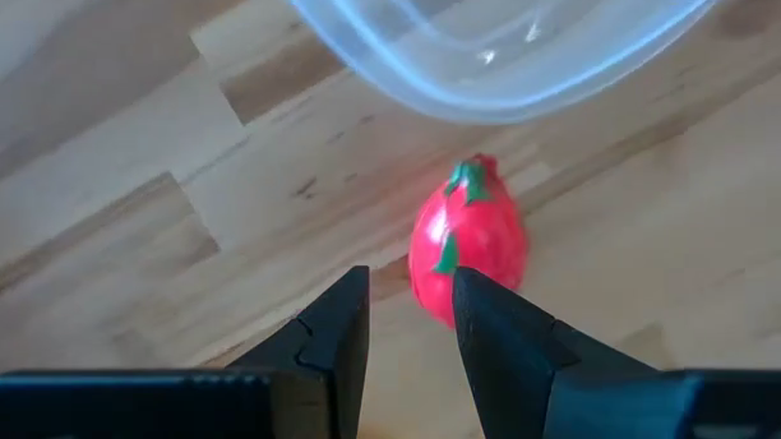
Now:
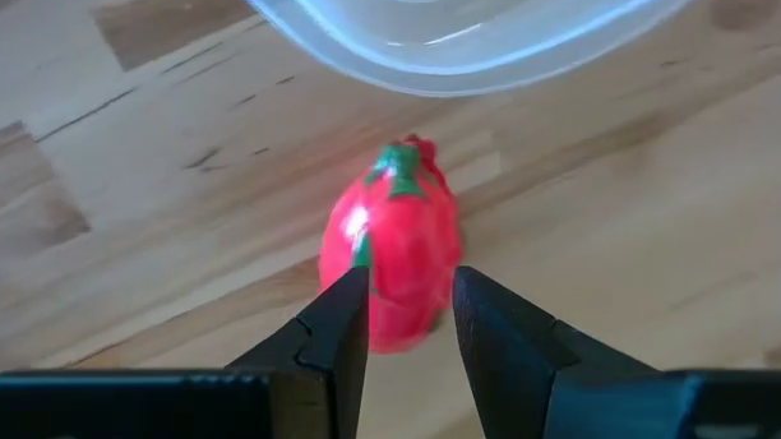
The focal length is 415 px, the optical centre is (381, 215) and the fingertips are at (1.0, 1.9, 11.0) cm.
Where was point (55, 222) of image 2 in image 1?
[192, 248]
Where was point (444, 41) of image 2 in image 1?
[497, 78]
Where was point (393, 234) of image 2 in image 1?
[473, 233]
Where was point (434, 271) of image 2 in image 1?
[506, 261]
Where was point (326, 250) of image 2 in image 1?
[413, 252]
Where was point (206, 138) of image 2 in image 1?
[306, 170]
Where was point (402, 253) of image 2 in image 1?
[482, 247]
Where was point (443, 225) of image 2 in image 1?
[510, 223]
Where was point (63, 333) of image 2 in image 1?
[198, 338]
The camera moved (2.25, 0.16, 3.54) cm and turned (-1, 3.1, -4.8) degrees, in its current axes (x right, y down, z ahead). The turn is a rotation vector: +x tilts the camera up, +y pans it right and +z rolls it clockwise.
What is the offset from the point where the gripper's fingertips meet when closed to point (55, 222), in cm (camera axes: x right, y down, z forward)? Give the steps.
In image 1: (192, 248)
Lens distortion: small
Without the rotation = (192, 248) rotated by (1, -3.1, 4.8) degrees = (163, 224)
Shift in x = 163 - 55 = 108 px
Pixels from centre = 163 - 381 = -218 px
Depth = (focal length * move right - pixels from centre * move ahead) / shift = (415 * 2.25 - (-218) * 3.54) / 108 = (933.75 - (-771.72)) / 108 = 1705.47 / 108 = 15.8 cm
Right of the camera ~ -12.6 cm
Down from the camera ~ 0.3 cm
From the fingertips = (right, down, depth) - fingertips = (-12.6, 0.3, 15.8) - (1.0, 1.9, 11.0) = (-13.6, -1.6, 4.8) cm
Between the fingers? no
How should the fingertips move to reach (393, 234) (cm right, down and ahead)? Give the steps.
In image 1: (473, 233)
Lens distortion: small
Without the rotation = (473, 233) rotated by (1, -3.1, 4.8) degrees = (448, 232)
Shift in x = 448 - 393 = 55 px
Pixels from centre = 448 - 381 = 67 px
Depth = (focal length * move right - pixels from centre * move ahead) / shift = (415 * 2.25 - 67 * 3.54) / 55 = (933.75 - 237.18) / 55 = 696.57 / 55 = 12.7 cm
Right of the camera = (x - centre x) * depth / focal length = (393 - 381) * 12.7 / 415 = 0.4 cm
Down from the camera = (y - centre y) * depth / focal length = (234 - 215) * 12.7 / 415 = 0.6 cm
From the fingertips = (right, down, depth) - fingertips = (0.4, 0.6, 12.7) - (1.0, 1.9, 11.0) = (-0.6, -1.3, 1.7) cm
Between the fingers? no
